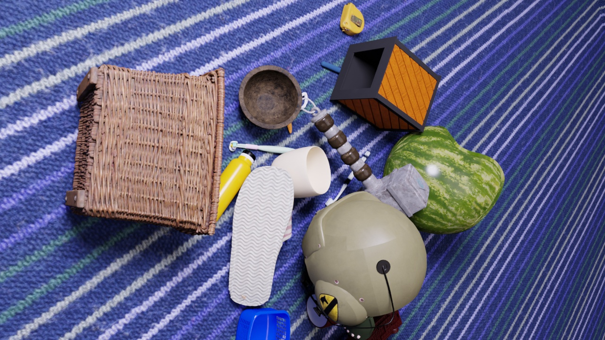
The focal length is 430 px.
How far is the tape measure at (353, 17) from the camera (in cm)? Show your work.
Edges: (350, 2), (350, 35)
Real span across the line of sight ≈ 7.8 cm
Span in pixels = 35 - 2 = 33 px
Depth = focal length * real span / span in pixels = 430 * 7.8 / 33 = 101.6 cm
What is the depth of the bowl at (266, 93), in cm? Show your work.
Edges: (270, 65), (270, 129)
Real span across the line of sight ≈ 12.3 cm
Span in pixels = 129 - 65 = 64 px
Depth = focal length * real span / span in pixels = 430 * 12.3 / 64 = 82.6 cm
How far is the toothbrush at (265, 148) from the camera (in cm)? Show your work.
Edges: (228, 146), (294, 149)
Real span across the line of sight ≈ 13.1 cm
Span in pixels = sqrt((294 - 228)^2 + (149 - 146)^2) = 66 px
Depth = focal length * real span / span in pixels = 430 * 13.1 / 66 = 85.3 cm
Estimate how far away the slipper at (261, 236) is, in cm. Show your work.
Edges: (275, 166), (238, 304)
Real span across the line of sight ≈ 26.5 cm
Span in pixels = sqrt((275 - 238)^2 + (304 - 166)^2) = 143 px
Depth = focal length * real span / span in pixels = 430 * 26.5 / 143 = 79.7 cm
